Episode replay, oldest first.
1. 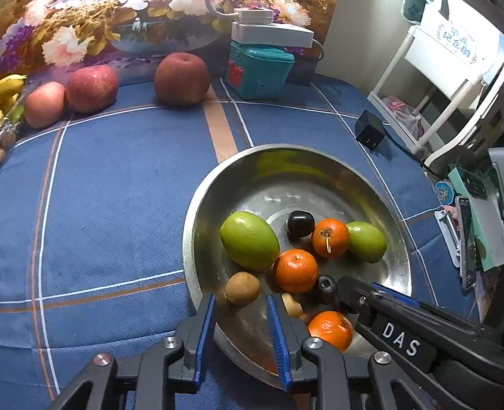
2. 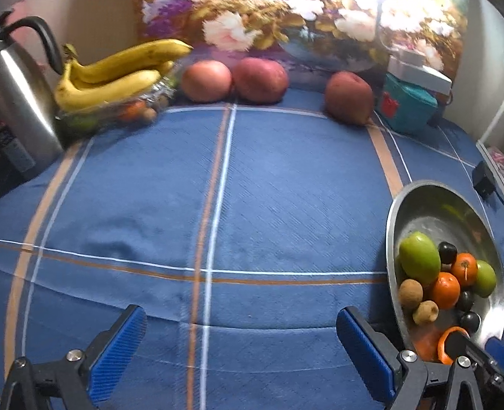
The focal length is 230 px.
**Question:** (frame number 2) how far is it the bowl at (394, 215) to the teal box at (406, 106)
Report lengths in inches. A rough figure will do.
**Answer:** 9

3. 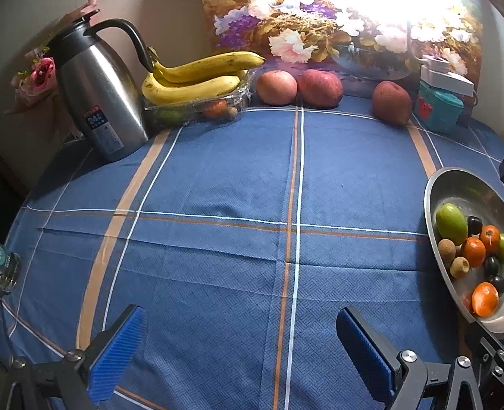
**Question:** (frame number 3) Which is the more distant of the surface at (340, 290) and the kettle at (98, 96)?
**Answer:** kettle at (98, 96)

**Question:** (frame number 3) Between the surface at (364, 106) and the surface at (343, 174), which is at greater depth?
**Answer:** surface at (364, 106)

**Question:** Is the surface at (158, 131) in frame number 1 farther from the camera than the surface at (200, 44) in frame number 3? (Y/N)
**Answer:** N.

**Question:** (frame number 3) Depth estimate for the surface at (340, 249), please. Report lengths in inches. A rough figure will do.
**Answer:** 9

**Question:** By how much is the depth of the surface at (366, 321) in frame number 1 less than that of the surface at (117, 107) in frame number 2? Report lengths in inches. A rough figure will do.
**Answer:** 5

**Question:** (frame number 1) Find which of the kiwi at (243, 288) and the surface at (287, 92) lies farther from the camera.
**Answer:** surface at (287, 92)

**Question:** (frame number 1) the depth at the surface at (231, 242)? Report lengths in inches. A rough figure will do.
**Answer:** 7

